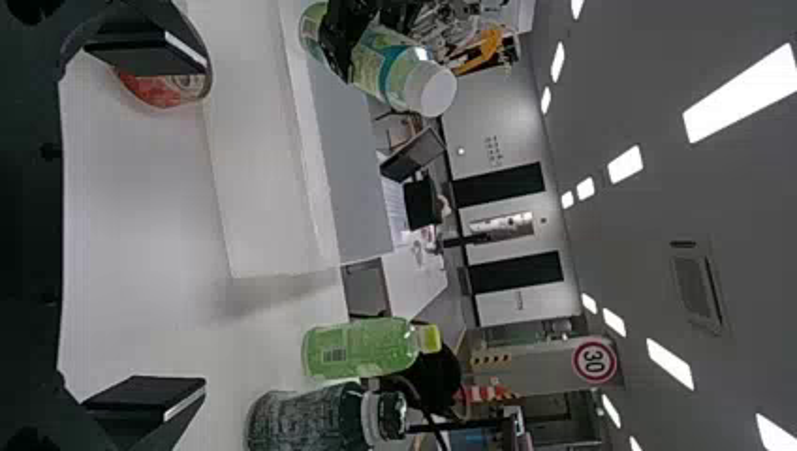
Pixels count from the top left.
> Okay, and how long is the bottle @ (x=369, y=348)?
It comes to about 158mm.
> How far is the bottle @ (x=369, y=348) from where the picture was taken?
Roughly 449mm.
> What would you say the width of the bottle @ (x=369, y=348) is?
About 62mm across.
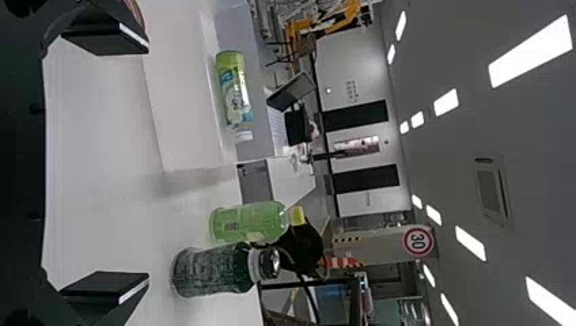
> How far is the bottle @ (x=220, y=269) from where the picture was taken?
Roughly 365mm.
